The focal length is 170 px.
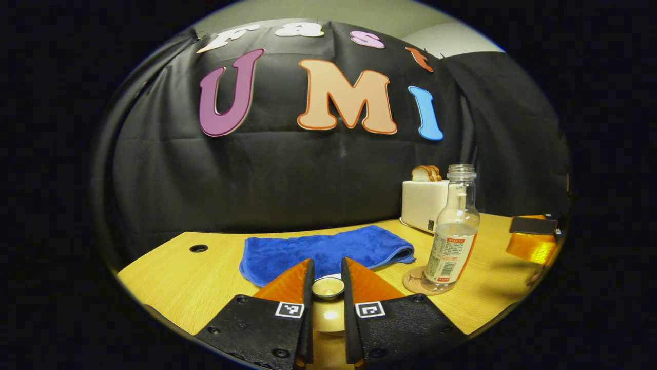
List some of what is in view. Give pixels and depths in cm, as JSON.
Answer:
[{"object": "blue towel", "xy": [323, 248], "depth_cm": 28.5}, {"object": "teacup lid", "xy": [328, 287], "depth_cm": 10.2}]

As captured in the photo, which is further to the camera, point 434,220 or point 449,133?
point 449,133

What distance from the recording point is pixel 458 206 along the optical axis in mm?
148

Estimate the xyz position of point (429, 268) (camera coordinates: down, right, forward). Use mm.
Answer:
(121, 137, 165)

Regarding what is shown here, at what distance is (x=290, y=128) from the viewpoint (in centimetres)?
43.1

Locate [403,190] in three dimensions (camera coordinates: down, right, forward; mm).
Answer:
(8, 257, 519)

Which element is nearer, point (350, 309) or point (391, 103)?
point (350, 309)

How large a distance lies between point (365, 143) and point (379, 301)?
492 millimetres

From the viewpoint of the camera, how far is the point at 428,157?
56.4 cm

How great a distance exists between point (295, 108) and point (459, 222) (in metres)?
0.49

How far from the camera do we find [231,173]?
1.345ft

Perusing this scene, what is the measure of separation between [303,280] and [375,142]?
49.8cm

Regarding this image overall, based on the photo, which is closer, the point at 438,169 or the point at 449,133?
the point at 438,169

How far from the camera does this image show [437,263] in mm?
152

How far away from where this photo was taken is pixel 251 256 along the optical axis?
25.2 centimetres

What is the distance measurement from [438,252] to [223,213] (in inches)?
20.56

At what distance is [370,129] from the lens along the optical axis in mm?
486

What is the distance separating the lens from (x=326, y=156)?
46.8 centimetres
